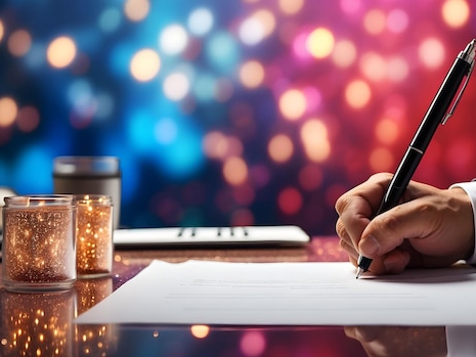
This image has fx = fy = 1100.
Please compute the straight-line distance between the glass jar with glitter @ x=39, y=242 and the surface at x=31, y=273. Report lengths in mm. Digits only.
16
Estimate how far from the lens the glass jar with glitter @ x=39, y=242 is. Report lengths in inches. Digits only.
21.9
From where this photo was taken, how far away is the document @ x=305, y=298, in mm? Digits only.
523
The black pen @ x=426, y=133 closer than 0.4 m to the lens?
No
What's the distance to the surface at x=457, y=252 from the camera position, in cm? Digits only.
63.4
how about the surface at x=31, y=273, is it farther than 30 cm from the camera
Yes
